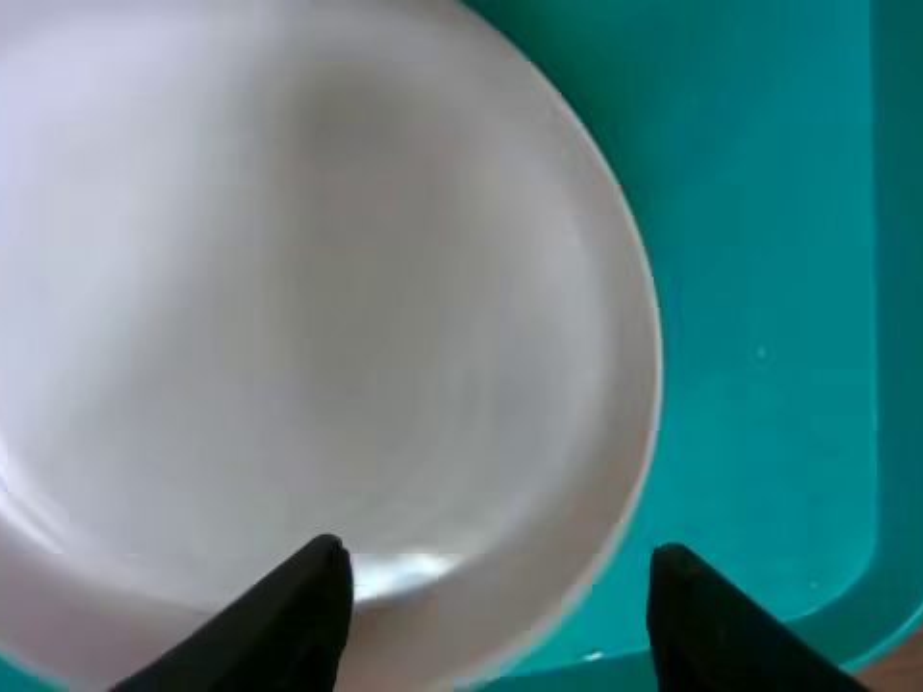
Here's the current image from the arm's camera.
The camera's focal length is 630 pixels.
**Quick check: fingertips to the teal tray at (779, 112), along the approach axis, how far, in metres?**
0.079 metres.

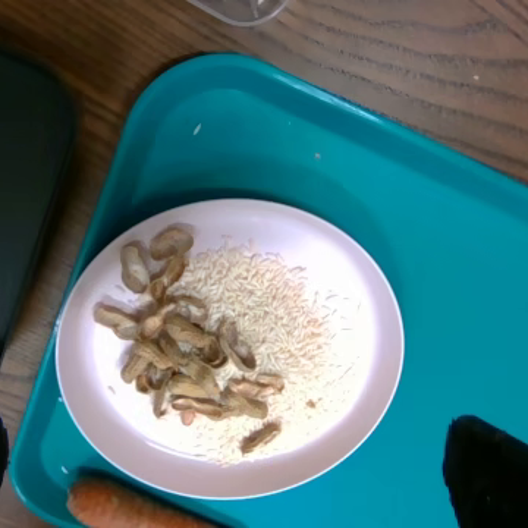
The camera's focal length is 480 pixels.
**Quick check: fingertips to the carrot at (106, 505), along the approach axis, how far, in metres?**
0.127 metres.

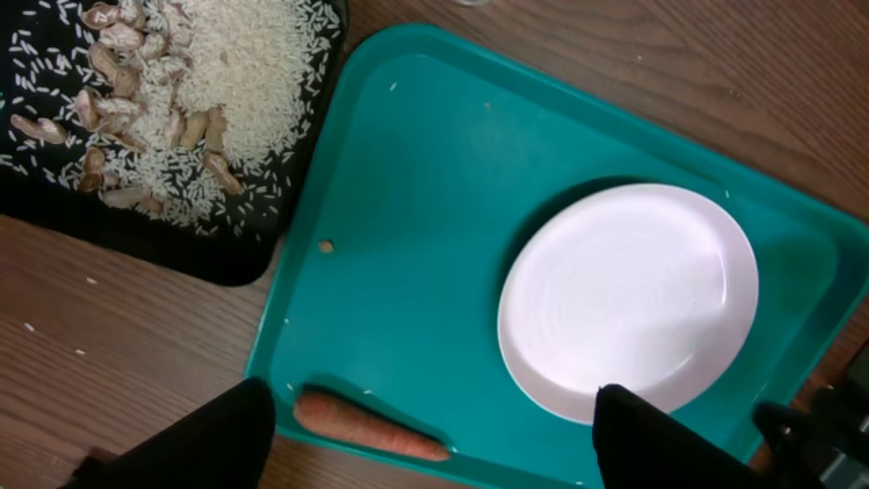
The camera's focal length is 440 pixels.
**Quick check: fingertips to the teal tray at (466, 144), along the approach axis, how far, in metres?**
0.217 metres.

